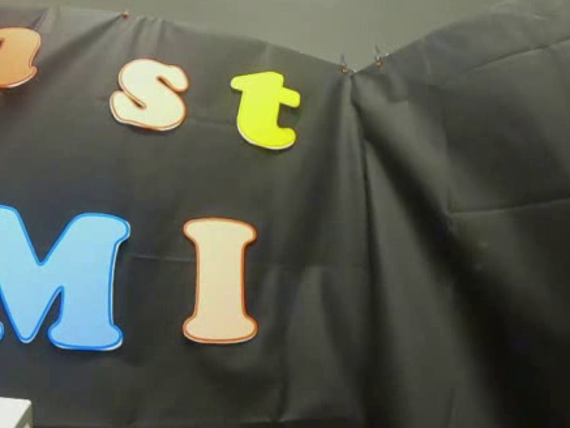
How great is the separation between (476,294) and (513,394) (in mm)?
237

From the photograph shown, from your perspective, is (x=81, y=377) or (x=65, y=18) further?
(x=65, y=18)

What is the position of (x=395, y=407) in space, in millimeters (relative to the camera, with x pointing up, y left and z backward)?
(-460, -253, -792)

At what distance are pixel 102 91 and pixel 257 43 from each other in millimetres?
527

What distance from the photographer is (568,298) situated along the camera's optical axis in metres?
0.591

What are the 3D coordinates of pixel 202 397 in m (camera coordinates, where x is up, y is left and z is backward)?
(-0.422, 0.166, -0.766)

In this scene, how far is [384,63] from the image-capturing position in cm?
122.4

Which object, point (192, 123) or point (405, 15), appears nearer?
point (192, 123)

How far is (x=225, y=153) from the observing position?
3.287 ft

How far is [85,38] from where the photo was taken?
92.1cm

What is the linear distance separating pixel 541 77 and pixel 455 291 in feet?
1.821

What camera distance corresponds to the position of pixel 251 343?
86.4 centimetres

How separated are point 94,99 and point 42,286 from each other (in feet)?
1.639

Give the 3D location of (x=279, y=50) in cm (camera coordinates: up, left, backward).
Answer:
(59.1, 0.3, -123.3)

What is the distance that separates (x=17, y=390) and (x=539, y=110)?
1174 millimetres

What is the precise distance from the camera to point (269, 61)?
1192 millimetres

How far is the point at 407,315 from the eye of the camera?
2.879 feet

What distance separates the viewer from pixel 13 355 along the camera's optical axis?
615 millimetres

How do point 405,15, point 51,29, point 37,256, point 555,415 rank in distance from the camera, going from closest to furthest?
point 555,415 → point 37,256 → point 51,29 → point 405,15

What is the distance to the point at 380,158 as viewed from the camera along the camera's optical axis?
1135mm

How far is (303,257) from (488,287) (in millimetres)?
446

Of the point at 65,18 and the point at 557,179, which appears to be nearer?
the point at 557,179

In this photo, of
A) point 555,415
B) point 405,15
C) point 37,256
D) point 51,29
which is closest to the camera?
point 555,415
